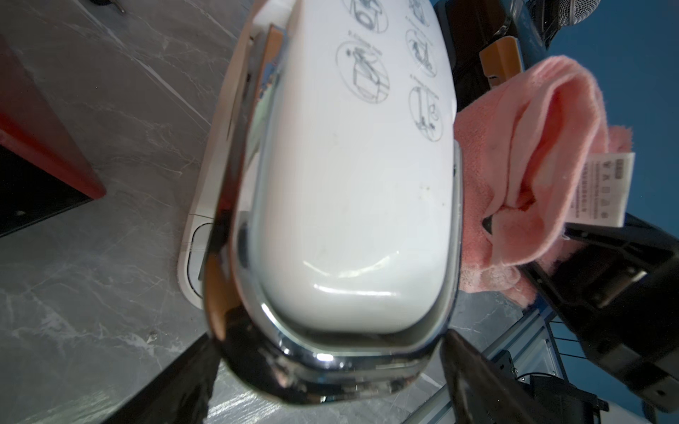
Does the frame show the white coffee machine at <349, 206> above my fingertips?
yes
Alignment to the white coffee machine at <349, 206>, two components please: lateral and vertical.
0.2 inches to the right / 2.2 inches up
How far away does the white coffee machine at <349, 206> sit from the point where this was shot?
2.8 inches
